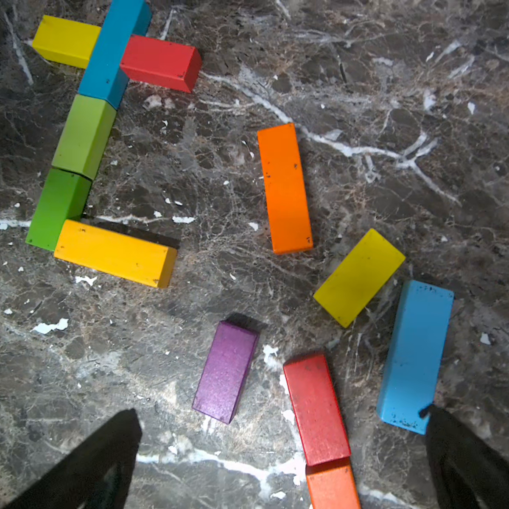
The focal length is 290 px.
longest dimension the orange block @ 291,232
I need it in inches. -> 3.5
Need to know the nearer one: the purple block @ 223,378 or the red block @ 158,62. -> purple block
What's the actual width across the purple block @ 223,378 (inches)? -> 1.2
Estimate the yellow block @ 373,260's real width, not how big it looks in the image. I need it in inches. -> 1.2
